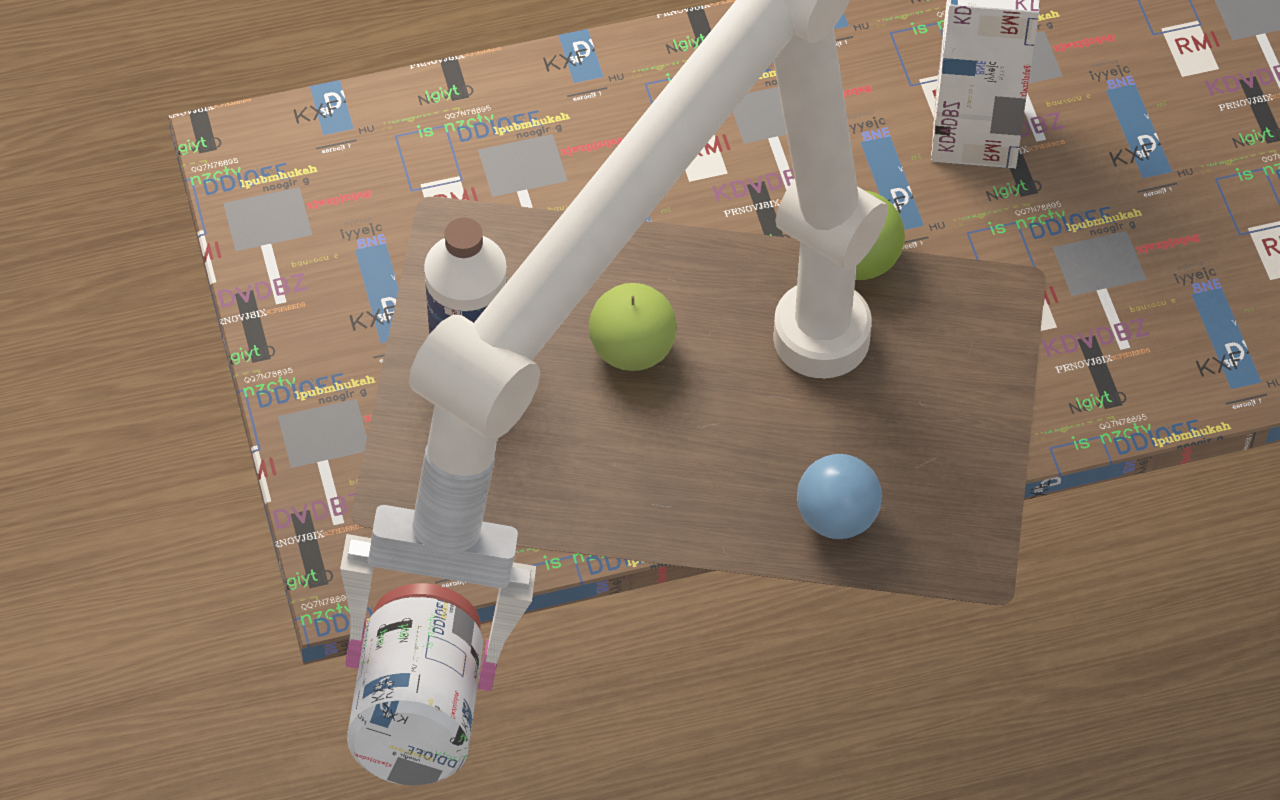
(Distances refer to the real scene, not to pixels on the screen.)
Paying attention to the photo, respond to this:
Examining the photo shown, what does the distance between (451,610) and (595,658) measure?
1133mm

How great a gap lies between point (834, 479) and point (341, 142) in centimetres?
55.5

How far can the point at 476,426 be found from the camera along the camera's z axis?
2.53 m

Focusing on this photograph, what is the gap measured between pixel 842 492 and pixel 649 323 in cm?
21.9

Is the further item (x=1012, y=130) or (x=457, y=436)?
(x=1012, y=130)

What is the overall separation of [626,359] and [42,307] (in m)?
1.23

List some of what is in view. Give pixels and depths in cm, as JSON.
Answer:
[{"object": "box", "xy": [983, 81], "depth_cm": 311.2}, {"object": "ball", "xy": [839, 496], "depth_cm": 295.7}]

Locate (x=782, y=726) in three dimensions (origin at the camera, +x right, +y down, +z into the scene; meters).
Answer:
(0.144, 0.329, 3.832)

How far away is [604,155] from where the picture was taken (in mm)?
3212

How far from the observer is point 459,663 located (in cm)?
272.1

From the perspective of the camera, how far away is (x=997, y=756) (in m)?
3.81

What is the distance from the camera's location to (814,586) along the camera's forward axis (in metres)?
3.92

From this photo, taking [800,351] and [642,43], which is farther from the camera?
[642,43]

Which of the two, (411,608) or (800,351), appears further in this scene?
(800,351)

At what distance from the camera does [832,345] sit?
306.6cm

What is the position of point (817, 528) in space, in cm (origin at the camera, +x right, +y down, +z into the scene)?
(13.9, 10.1, 297.7)

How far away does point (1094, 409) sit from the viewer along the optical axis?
10.093 feet

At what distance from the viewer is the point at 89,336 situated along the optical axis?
4.08m
